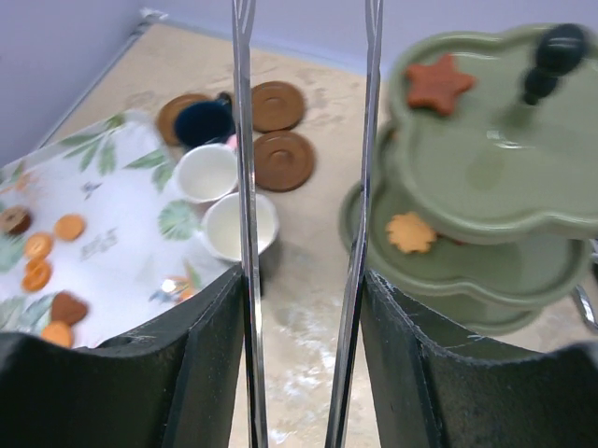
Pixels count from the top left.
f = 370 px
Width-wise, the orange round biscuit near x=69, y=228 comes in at 4.1 cm.
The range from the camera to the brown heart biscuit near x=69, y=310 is 47.4 cm.
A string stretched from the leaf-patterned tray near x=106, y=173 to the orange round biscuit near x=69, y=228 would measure 10.3 cm.
